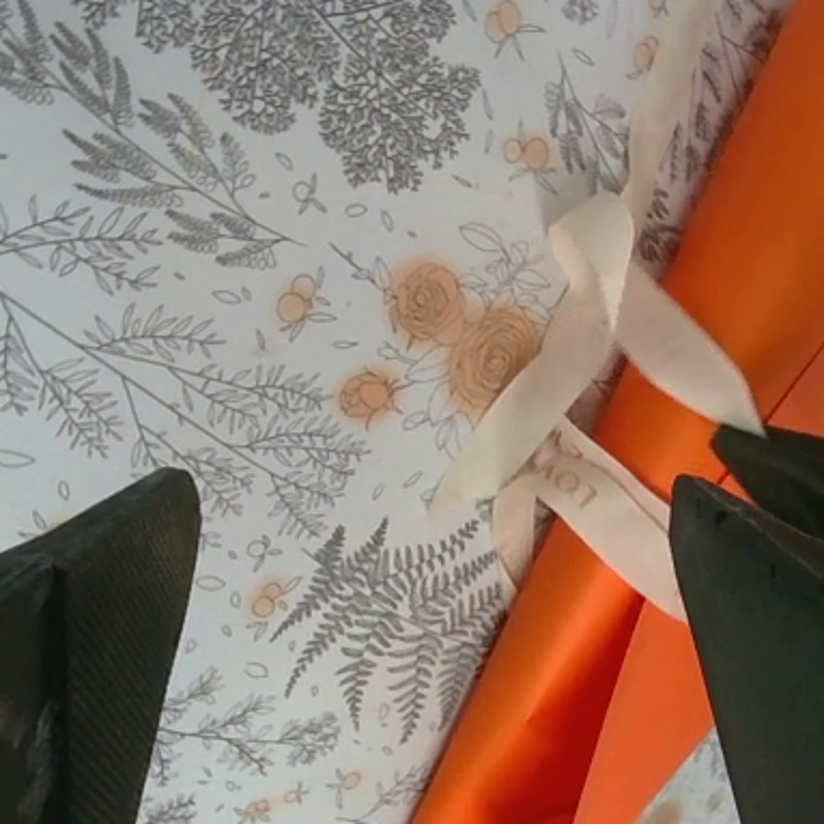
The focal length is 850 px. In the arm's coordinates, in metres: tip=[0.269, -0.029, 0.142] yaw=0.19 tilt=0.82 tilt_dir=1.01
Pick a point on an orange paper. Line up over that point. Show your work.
Orange paper: pixel (812, 263)
Spot straight below the gripper: (175, 335)
Gap right in the image ≈ 0.218 m
Gap up in the image ≈ 0.009 m
Image right, in the arm's axes = (cos(yaw), sin(yaw)) = (cos(0.19), sin(0.19)) = (0.982, 0.189)
Image up, in the arm's axes = (-sin(yaw), cos(yaw)) = (-0.189, 0.982)
Move = gap right × image right + gap up × image up = 0.218 × (0.982, 0.189) + 0.009 × (-0.189, 0.982) = (0.212, 0.050) m
New position = tip + move = (0.269, -0.029) + (0.212, 0.050) = (0.481, 0.021) m
Length of the move = √(0.212² + 0.050²) = 0.218 m
Lined up already (within 0.02 m)? 0.218 ≥ 0.02, so no
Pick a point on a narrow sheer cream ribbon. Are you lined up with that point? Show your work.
Narrow sheer cream ribbon: pixel (526, 455)
Spot straight below the gripper: (175, 335)
Gap right in the image ≈ 0.142 m
Gap up in the image ≈ -0.073 m
Image right, in the arm's axes = (cos(yaw), sin(yaw)) = (cos(0.19), sin(0.19)) = (0.982, 0.189)
Image up, in the arm's axes = (-sin(yaw), cos(yaw)) = (-0.189, 0.982)
Move = gap right × image right + gap up × image up = 0.142 × (0.982, 0.189) + (-0.073) × (-0.189, 0.982) = (0.153, -0.045) m
New position = tip + move = (0.269, -0.029) + (0.153, -0.045) = (0.422, -0.074) m
Length of the move = √(0.153² + (-0.045)²) = 0.159 m
Lined up (within 0.02 m)? 0.159 ≥ 0.02, so no
